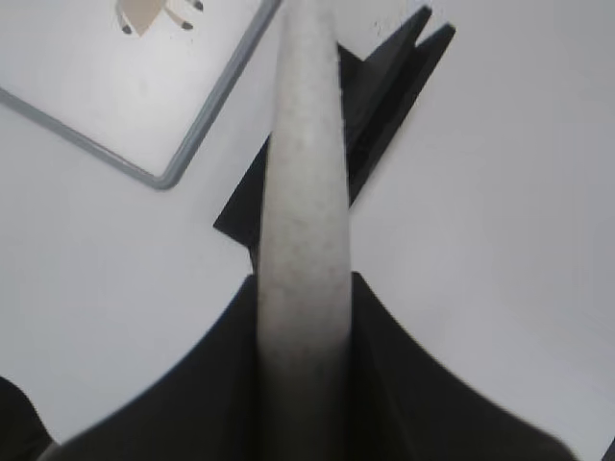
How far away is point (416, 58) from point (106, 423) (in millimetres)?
220

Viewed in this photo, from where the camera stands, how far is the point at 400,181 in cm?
35.8

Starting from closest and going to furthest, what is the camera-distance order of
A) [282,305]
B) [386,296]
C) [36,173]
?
[282,305] < [36,173] < [386,296]

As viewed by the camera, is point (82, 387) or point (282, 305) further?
point (82, 387)

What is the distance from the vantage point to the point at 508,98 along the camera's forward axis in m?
0.365

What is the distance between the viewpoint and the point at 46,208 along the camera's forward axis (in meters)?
0.320

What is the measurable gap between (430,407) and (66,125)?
12.44 inches

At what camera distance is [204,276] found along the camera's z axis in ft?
1.118

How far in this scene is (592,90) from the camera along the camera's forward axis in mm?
375

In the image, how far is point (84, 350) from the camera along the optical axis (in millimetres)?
332

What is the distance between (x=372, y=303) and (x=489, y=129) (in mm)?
305

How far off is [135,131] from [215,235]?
0.089 meters

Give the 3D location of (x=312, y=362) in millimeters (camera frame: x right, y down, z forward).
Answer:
(1, 27, 85)

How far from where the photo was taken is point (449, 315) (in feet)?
1.224

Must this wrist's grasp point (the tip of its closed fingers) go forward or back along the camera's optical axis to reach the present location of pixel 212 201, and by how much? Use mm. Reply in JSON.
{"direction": "forward", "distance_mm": 216}

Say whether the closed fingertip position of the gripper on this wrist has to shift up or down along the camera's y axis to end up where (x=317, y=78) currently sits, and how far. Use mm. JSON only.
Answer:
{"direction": "up", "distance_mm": 53}

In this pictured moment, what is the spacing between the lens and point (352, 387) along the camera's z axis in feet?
0.303

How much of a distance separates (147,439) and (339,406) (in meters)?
0.039

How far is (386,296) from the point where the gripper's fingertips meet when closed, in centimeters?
25.3

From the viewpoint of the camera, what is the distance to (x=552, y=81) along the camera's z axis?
1.211ft

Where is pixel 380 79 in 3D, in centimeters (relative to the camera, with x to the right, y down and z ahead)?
(3.5, -6.6, 23.3)

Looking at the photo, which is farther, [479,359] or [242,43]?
[479,359]

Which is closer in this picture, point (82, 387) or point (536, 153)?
point (82, 387)

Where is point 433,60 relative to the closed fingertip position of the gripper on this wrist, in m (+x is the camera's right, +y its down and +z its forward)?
(0.062, -0.100, 0.111)

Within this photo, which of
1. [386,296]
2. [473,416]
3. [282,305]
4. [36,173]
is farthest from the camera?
[386,296]

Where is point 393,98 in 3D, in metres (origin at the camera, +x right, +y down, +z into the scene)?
(0.041, -0.056, 0.232)

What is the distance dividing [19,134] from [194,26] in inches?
5.36
